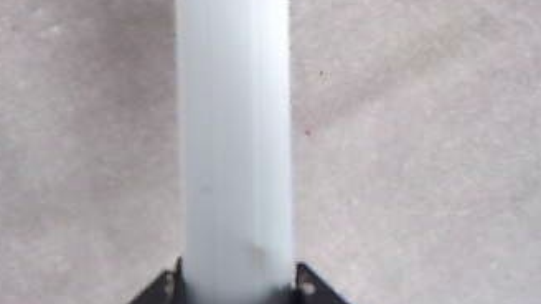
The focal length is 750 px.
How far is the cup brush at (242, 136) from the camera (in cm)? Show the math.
Actual span ~ 1.7 cm
Opposite edges: (180, 138), (291, 135)
Span in pixels = sqrt((291 - 180)**2 + (138 - 135)**2) = 111 px
Depth = focal length * actual span / span in pixels = 750 * 1.7 / 111 = 11.5 cm
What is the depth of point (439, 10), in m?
0.339
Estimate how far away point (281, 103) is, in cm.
11.7
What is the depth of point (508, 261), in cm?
31.7
